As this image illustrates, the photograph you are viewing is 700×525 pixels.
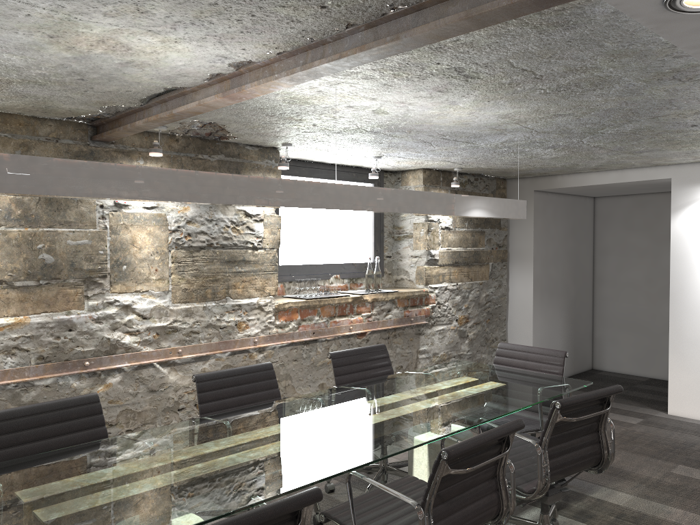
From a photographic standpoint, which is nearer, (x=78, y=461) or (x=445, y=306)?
(x=78, y=461)

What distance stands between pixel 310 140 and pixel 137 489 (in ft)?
8.37

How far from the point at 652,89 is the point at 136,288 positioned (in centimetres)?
288

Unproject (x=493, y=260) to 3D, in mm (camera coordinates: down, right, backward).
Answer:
(-24, 1454, -6127)

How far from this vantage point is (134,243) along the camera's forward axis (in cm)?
355

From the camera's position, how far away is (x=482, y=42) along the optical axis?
202 centimetres

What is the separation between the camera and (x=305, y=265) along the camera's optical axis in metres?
4.92

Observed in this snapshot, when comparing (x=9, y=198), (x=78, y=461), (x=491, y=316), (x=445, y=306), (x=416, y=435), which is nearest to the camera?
(x=78, y=461)

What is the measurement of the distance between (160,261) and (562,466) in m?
2.48

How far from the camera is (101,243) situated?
3.41 meters

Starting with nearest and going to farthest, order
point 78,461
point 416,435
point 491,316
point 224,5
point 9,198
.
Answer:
1. point 224,5
2. point 78,461
3. point 416,435
4. point 9,198
5. point 491,316

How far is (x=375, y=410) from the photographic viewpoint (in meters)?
2.81

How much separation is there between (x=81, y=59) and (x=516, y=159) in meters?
3.51

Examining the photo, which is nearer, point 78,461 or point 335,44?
point 335,44

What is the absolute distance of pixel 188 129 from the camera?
364cm

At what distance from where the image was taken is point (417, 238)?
5482 mm

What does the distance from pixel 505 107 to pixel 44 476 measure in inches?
98.6

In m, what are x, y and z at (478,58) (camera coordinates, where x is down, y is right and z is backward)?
(-0.74, 0.46, -2.19)

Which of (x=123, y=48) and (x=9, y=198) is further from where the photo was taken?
(x=9, y=198)

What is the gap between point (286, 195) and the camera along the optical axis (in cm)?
240

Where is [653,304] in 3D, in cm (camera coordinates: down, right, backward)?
(46, 331, -660)

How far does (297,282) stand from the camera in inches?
180

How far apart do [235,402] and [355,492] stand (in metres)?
1.04
